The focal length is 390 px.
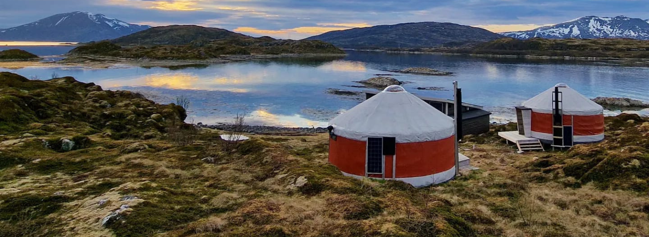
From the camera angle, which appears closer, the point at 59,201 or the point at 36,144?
the point at 59,201

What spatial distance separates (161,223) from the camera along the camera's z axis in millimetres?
7922

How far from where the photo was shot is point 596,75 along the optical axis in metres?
67.9

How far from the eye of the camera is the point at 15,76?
2600 centimetres

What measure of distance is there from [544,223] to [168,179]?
10.4 meters

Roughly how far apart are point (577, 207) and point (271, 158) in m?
9.50

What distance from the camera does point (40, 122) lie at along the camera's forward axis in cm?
1888

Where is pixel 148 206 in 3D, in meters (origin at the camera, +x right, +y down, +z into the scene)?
(-3.90, 1.95, 8.64)

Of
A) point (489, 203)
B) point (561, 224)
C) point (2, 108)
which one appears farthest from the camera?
point (2, 108)

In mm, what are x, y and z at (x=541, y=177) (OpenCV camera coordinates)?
(7693, 2084, 13836)

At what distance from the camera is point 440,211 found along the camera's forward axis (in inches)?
365

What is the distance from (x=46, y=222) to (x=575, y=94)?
2247 centimetres

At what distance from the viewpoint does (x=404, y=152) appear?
42.5 feet

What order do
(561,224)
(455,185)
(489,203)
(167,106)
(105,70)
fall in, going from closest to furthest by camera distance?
(561,224), (489,203), (455,185), (167,106), (105,70)

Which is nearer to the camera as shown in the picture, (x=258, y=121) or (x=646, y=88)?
(x=258, y=121)

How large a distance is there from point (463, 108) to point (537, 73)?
5777cm

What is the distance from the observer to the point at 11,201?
8.85 m

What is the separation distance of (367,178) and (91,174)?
8.72 meters

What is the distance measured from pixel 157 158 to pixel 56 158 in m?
3.20

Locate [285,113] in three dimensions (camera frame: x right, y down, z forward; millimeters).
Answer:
(-3679, -458, 36375)

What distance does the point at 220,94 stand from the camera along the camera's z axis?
46.1 metres

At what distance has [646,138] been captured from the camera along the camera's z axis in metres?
15.3

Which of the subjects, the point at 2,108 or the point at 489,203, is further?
the point at 2,108
